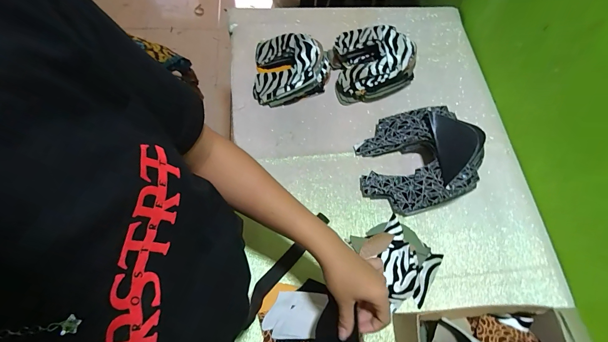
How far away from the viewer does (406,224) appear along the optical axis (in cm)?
58.5

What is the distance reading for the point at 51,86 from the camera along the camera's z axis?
16.4 centimetres

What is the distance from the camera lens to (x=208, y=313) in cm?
27.5

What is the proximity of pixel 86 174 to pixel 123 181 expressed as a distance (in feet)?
0.067

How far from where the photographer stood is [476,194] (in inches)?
24.57

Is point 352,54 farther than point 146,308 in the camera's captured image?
Yes

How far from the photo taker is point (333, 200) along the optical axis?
596mm

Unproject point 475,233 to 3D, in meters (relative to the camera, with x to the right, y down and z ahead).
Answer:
(0.327, 0.118, 0.585)

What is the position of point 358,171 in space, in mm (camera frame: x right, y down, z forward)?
(110, 2, 616)

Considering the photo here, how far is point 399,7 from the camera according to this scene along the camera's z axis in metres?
0.810

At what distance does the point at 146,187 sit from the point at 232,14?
750 millimetres

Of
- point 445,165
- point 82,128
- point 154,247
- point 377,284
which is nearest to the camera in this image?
point 82,128

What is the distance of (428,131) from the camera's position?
1.899 feet

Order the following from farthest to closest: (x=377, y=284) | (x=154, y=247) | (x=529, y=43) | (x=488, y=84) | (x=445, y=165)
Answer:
(x=488, y=84)
(x=529, y=43)
(x=445, y=165)
(x=377, y=284)
(x=154, y=247)

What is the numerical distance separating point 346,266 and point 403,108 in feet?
1.424

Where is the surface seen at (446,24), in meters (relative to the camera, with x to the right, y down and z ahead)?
(0.375, -0.383, 0.807)

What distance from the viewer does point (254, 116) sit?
658 millimetres

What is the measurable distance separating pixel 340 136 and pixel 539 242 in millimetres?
427

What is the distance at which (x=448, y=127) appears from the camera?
0.559 m

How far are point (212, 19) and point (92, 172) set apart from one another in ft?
6.335

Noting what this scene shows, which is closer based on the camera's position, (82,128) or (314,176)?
(82,128)

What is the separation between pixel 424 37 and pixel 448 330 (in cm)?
66.8

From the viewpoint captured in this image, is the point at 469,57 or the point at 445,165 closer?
the point at 445,165
